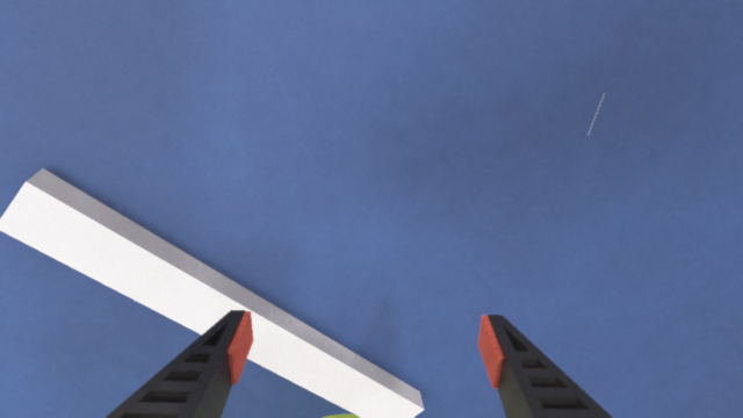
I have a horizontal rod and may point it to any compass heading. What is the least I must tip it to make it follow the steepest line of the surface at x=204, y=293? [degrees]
Roughly 1°.
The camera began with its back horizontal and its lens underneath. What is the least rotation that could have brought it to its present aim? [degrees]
Roughly 30°.
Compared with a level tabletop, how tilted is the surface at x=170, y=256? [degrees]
Roughly 89°.
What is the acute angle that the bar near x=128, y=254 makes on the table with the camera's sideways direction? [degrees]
Roughly 44°.
